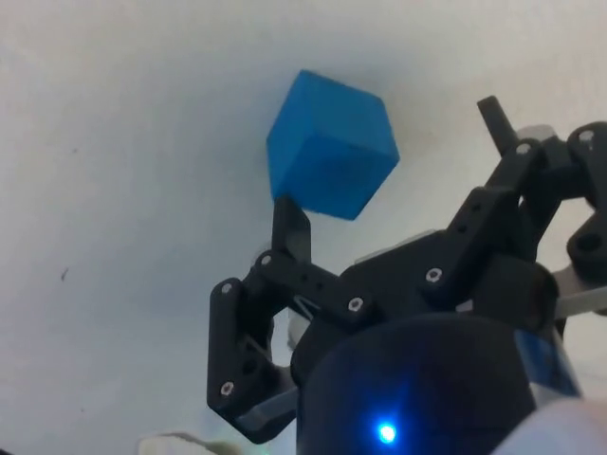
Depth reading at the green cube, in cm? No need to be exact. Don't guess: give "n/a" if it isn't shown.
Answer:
n/a
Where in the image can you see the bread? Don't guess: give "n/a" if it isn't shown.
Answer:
n/a
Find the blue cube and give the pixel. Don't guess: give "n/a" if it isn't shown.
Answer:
(333,157)
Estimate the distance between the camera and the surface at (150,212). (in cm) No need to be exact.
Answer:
36 centimetres
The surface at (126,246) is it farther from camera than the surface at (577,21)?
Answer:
yes
